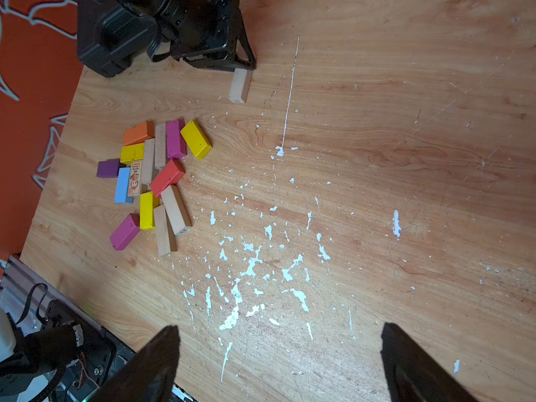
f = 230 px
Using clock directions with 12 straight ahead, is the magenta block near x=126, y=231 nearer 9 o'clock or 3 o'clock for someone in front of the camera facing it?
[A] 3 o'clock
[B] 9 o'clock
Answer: A
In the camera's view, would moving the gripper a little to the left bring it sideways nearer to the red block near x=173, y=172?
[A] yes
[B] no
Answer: A
